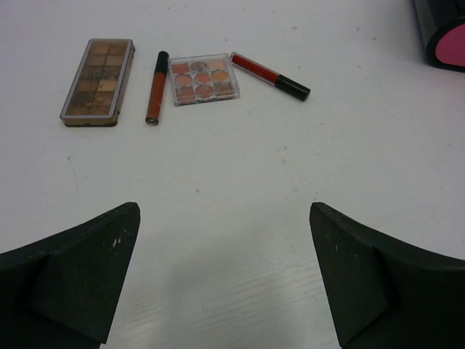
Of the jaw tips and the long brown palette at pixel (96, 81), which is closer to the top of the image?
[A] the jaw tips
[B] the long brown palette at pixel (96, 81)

[B] the long brown palette at pixel (96, 81)

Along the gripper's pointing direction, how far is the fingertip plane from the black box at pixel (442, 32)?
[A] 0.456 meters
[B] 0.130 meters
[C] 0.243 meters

[C] 0.243 meters

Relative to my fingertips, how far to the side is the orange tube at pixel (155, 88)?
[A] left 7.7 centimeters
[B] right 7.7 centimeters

[A] left 7.7 centimeters

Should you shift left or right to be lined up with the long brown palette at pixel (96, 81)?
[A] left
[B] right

[A] left

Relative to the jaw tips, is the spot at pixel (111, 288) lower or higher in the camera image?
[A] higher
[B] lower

[B] lower

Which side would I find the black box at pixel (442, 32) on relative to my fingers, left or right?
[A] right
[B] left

[A] right

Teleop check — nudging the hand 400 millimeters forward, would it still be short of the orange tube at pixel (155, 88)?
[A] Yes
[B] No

[B] No

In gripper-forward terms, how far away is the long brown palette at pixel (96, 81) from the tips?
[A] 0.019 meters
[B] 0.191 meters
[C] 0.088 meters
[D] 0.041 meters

[B] 0.191 meters

